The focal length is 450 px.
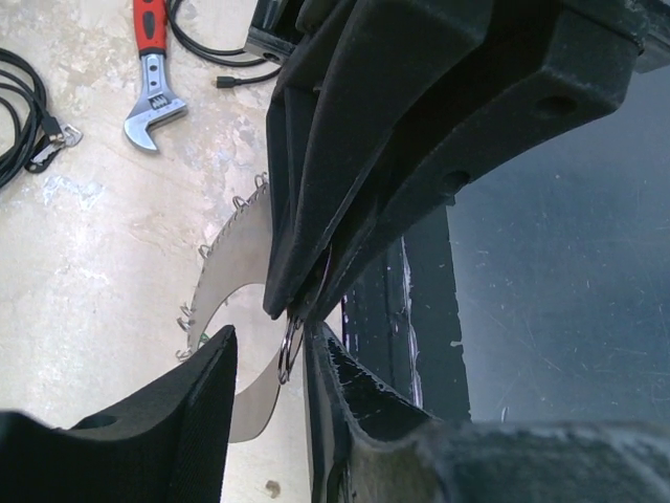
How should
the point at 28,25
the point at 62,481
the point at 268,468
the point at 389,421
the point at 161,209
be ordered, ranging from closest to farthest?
the point at 62,481 → the point at 389,421 → the point at 268,468 → the point at 161,209 → the point at 28,25

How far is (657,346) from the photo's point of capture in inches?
18.63

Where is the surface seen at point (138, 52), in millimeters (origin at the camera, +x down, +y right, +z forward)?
(-217, -215, 475)

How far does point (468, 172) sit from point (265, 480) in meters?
0.338

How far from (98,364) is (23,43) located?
365 millimetres

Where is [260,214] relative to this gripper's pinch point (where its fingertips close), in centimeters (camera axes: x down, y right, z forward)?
(-4.2, -1.4, 5.3)

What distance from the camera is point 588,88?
86mm

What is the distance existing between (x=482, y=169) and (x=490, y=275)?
0.374m

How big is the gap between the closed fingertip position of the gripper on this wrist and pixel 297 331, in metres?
0.011

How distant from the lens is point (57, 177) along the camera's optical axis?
419 mm

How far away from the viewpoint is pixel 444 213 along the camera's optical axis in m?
0.480

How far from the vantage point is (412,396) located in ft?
1.336

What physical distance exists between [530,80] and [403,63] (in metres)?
0.023

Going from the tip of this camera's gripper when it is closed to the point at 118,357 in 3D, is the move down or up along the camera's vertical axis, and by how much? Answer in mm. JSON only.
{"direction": "down", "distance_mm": 66}

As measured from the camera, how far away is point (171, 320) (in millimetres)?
394

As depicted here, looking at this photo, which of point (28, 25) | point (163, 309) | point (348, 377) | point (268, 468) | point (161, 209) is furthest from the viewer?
point (28, 25)

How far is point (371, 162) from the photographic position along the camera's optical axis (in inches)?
4.45

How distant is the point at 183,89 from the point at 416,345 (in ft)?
1.187

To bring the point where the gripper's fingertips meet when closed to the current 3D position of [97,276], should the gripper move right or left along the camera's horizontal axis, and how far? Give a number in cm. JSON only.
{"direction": "left", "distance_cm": 19.8}

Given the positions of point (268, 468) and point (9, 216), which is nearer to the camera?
point (268, 468)

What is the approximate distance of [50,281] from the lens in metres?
0.384

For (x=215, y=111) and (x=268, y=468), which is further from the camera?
(x=215, y=111)

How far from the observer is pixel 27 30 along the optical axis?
18.54 inches

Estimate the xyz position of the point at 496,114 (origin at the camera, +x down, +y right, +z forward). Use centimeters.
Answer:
(-2.8, 3.3, 9.6)

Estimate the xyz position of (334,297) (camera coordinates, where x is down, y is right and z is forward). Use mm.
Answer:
(15, -1, 151)

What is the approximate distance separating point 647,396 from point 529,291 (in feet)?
0.476

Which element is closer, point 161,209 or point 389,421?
point 389,421
